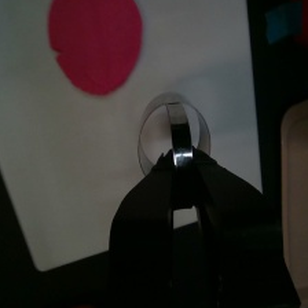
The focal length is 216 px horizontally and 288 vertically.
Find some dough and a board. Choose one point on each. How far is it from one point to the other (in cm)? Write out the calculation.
Dough: pixel (95, 32), depth: about 18.5 cm
Board: pixel (201, 41), depth: about 19.8 cm
Difference across the image: about 9.3 cm
Depth difference = 19.8 - 18.5 = 1.3 cm
Distance = sqrt(difference across the image^2 + depth difference^2) = sqrt(9.3^2 + 1.3^2) = 9.4 cm
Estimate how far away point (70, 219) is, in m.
0.216
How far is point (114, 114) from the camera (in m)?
0.202
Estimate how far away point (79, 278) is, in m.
0.230
